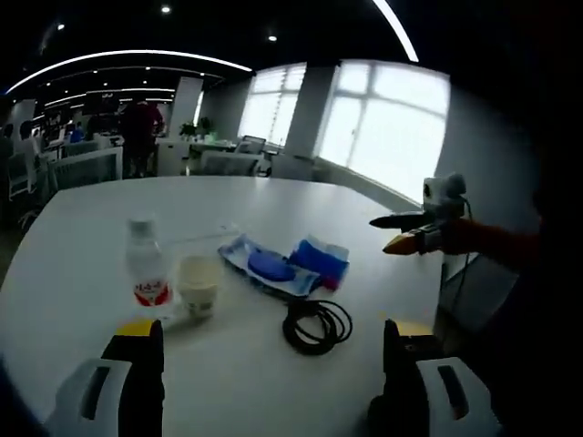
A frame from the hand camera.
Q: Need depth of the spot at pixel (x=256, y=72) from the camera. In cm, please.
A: 381.8 centimetres
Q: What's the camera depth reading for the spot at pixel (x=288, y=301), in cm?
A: 35.8 centimetres
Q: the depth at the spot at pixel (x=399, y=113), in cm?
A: 185.6 centimetres
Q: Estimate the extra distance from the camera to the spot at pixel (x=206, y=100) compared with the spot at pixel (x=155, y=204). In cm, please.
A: 458.8 centimetres
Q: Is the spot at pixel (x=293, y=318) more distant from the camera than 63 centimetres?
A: nope
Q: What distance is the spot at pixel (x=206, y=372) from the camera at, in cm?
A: 19.8 centimetres
